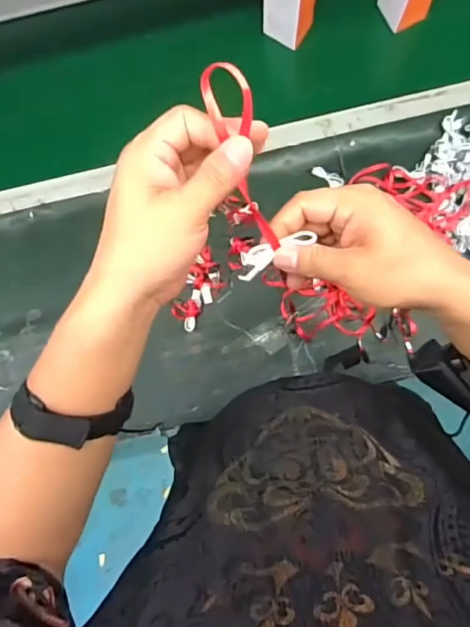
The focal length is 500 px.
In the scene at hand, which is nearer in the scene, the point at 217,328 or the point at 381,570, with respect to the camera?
the point at 381,570

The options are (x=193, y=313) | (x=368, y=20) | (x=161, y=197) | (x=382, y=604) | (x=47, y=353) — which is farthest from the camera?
(x=368, y=20)

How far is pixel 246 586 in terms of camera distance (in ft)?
0.922

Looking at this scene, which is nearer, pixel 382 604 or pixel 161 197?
pixel 382 604

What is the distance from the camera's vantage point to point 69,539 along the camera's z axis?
1.288ft

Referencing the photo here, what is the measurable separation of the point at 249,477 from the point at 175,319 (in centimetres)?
45.9

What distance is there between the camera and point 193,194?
0.974 ft

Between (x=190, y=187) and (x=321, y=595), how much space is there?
0.233 meters

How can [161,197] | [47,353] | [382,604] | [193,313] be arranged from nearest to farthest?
1. [382,604]
2. [161,197]
3. [47,353]
4. [193,313]

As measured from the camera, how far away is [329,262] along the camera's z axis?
343 millimetres

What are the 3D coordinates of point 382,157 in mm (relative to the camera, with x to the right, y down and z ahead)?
(238, -253, 794)

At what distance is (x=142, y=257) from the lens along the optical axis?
30.5 cm

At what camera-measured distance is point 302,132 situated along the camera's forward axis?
31.57 inches

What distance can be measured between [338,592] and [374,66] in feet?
3.394

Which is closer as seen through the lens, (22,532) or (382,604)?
(382,604)

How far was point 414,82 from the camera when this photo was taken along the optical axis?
42.43 inches

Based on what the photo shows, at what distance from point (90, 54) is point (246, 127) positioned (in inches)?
33.43

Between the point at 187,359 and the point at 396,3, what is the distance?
0.661 meters

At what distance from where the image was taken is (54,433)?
1.094 feet

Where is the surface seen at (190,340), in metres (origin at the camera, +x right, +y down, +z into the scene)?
(-0.070, 0.041, 0.813)

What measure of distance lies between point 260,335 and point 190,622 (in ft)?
1.823

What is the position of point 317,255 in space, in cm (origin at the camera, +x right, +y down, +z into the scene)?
(5.7, -4.1, 34.6)

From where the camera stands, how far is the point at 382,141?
31.27 inches
